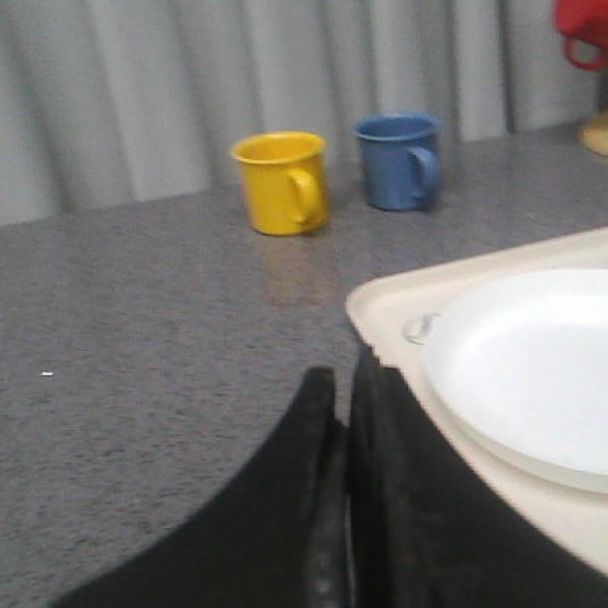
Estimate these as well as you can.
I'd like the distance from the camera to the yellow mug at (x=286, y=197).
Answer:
Approximately 59.5 cm.
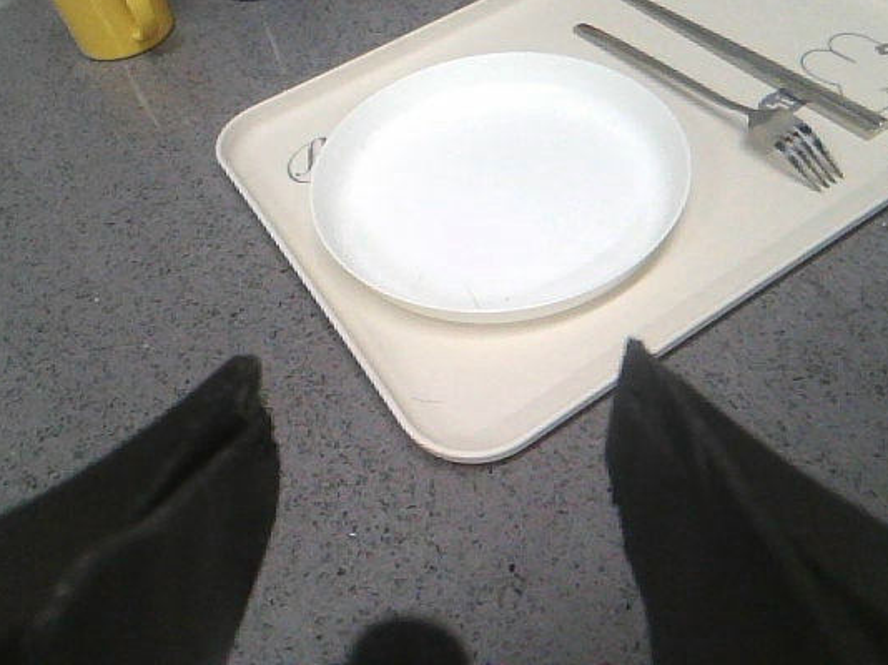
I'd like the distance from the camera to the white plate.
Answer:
Approximately 40.8 cm.
